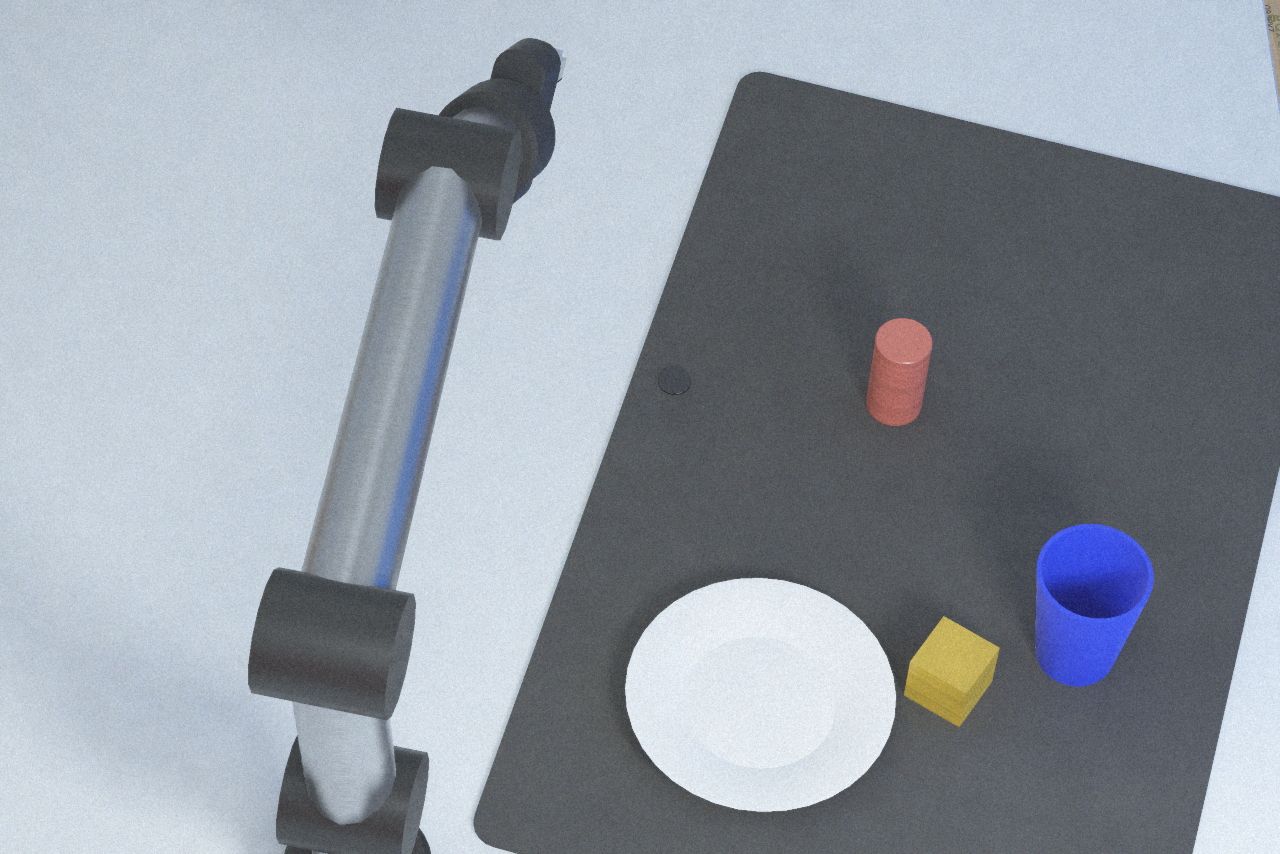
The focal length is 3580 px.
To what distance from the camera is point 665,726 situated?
2271 mm

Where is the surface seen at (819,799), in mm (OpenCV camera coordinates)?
(112, 233, 2239)

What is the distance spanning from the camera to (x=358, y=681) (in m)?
1.905

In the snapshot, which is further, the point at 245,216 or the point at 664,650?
the point at 245,216

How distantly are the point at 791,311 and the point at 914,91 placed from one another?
8.87 inches

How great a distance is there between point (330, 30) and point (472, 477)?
0.408m

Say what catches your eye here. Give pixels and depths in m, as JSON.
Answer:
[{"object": "coin", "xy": [674, 380], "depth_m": 2.437}, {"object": "block", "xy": [951, 671], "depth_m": 2.266}]

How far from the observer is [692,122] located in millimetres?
2575

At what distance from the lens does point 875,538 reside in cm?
237.2

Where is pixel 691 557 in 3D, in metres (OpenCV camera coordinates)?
(0.034, 0.086, 2.358)

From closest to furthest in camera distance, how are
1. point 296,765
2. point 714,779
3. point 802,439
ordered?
point 296,765, point 714,779, point 802,439

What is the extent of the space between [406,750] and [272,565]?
274 millimetres

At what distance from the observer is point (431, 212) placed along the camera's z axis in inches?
83.82

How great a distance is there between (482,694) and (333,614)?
398 millimetres

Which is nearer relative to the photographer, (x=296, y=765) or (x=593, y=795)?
(x=296, y=765)

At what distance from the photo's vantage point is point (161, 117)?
2560 mm

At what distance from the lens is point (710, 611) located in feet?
7.612

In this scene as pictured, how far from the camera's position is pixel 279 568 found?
6.370 ft
